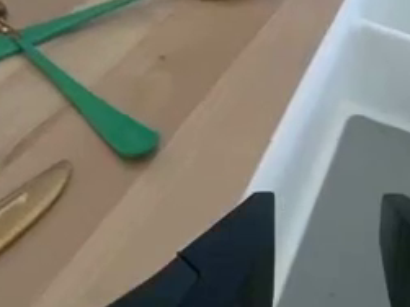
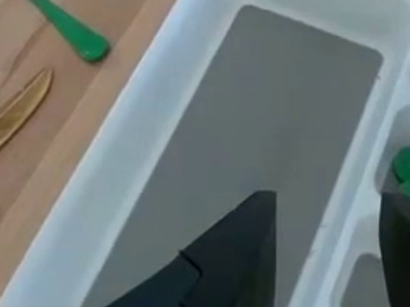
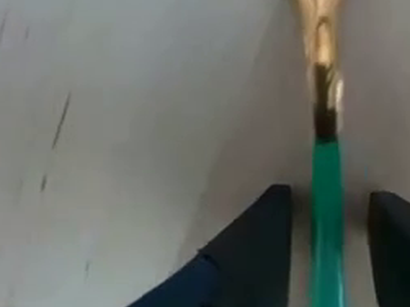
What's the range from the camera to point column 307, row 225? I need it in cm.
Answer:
It's roughly 10.5 centimetres from the lens.
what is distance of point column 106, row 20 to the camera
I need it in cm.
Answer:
9.8 centimetres.
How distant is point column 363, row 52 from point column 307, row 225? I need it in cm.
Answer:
roughly 3.6 centimetres
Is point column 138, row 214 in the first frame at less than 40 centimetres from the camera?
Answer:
Yep.
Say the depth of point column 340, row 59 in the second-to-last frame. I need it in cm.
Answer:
Approximately 30.9 centimetres.
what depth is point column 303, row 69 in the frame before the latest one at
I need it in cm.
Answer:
The camera is 30.9 centimetres from point column 303, row 69 in the frame before the latest one.
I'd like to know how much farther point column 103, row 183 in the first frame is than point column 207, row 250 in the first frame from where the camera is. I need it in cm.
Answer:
13.2 centimetres more distance.
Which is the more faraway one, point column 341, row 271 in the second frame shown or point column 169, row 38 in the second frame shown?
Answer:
Point column 169, row 38 in the second frame shown is the farther one.
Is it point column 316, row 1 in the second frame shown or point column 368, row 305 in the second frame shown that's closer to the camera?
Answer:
Point column 368, row 305 in the second frame shown.
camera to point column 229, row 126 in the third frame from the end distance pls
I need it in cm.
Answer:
I'd estimate 23.5 centimetres.
